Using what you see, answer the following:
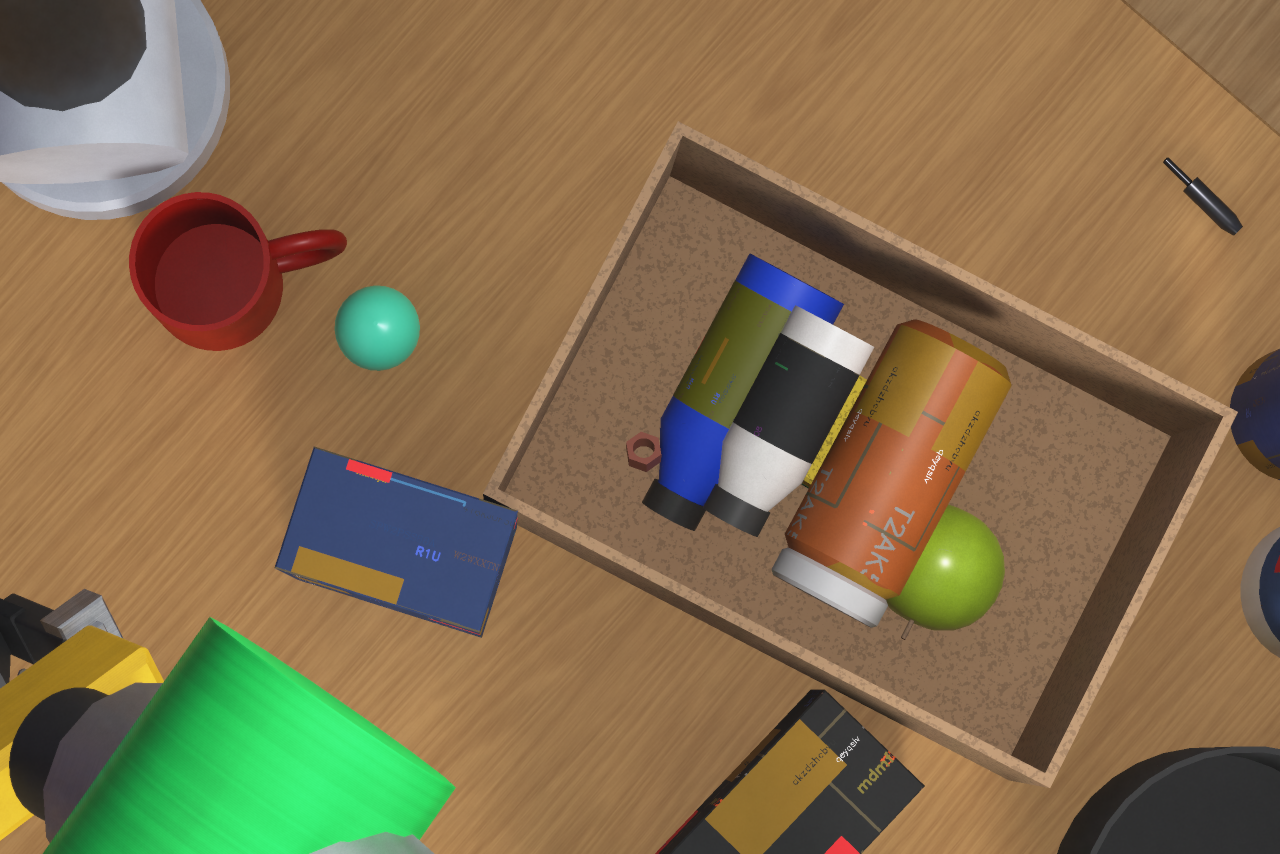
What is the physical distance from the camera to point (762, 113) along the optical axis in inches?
62.82

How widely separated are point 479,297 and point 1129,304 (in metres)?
0.335

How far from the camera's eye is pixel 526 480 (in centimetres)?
157.2

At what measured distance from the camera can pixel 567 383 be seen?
62.08 inches

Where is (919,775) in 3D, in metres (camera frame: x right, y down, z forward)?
(0.142, 0.177, 1.571)

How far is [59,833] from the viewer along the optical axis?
1.122 m

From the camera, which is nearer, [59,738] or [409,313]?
[59,738]

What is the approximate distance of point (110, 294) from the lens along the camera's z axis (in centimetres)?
157.4

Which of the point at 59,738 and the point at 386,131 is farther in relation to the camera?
the point at 386,131

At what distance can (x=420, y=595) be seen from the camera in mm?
1410

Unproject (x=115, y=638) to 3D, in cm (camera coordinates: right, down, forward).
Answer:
(-21.3, 8.6, 125.9)

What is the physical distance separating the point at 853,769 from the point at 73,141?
47.5 cm

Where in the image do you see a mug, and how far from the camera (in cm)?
[217,268], 157.3 cm

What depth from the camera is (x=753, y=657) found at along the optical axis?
1.572 metres

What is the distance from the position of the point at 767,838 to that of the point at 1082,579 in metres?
0.222

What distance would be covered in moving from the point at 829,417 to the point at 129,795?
1.594 ft

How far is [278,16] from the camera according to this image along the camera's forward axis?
158.9cm

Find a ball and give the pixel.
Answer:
(377,328)
